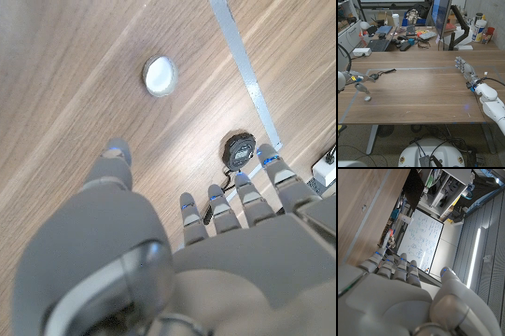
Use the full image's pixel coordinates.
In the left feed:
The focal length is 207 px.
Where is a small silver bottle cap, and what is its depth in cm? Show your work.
Pixel: (160, 76)
Edge pixels: (144, 81), (176, 70)
Apparent span = sqrt((176 - 144)^2 + (81 - 70)^2) = 34 px
True span: about 4.0 cm
Distance from the camera = focal length * true span / apparent span = 207 * 4.0 / 34 = 24.4 cm
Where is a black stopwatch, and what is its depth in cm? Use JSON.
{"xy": [241, 149], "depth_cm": 36.2}
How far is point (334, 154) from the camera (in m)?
0.55
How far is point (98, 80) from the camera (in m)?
0.21
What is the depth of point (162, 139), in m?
0.29
